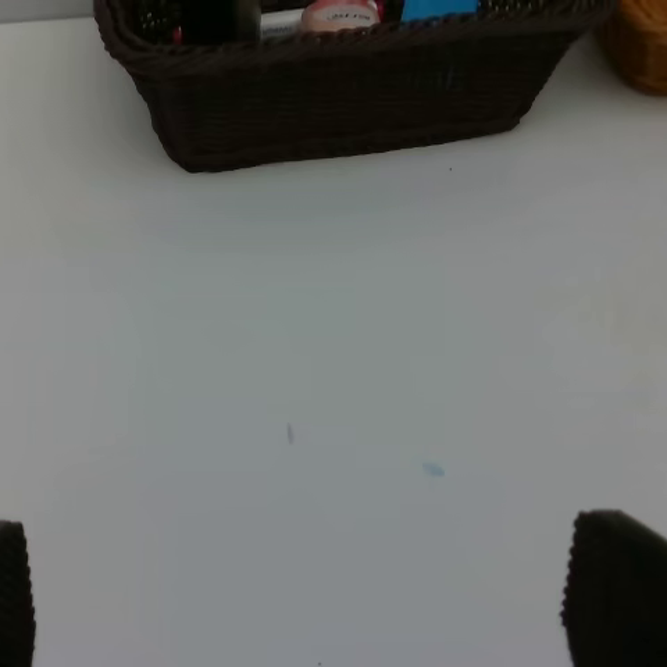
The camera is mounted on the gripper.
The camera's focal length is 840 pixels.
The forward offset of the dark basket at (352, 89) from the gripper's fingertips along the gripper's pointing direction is 39.5 cm.
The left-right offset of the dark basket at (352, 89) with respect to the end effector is 4.3 cm to the right.
